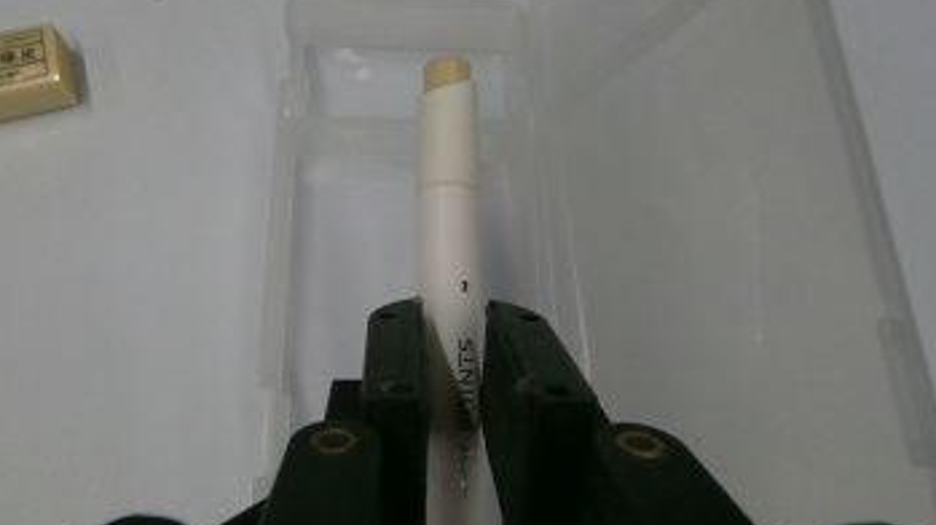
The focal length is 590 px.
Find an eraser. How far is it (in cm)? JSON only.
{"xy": [12, 73], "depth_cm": 17.1}
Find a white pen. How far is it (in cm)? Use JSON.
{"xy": [451, 186], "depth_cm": 9.3}
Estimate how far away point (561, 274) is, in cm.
17.0
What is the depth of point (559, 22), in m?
0.198
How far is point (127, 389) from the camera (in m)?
0.158
